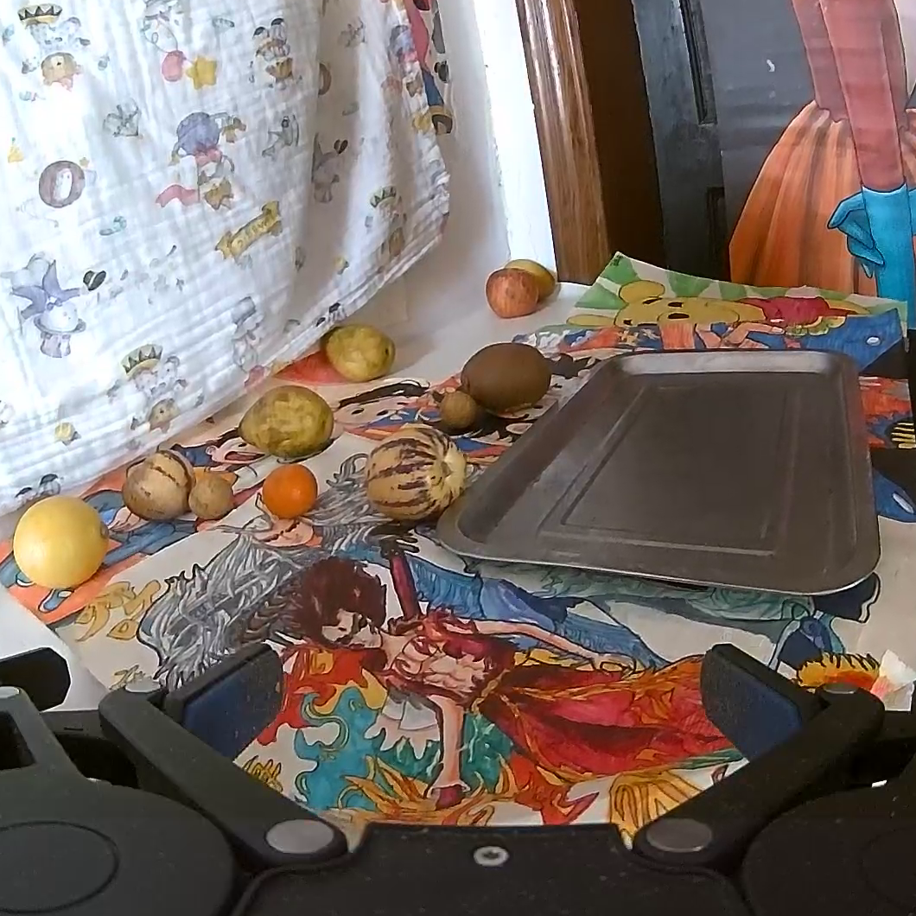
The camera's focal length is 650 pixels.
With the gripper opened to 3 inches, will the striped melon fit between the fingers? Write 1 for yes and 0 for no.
1
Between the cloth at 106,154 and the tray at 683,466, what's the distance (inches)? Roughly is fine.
18 inches.
